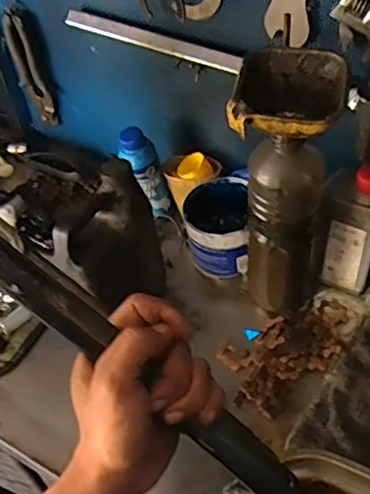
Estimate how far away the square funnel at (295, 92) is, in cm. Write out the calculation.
Edge pixels: (225, 105), (345, 105)
Actual size ≈ 10.6 cm
Size in pixels = 345 - 225 = 120 px
Focal length ≈ 600 px
Distance = focal length × actual size / size in pixels = 600 × 10.6 / 120 = 53.0 cm
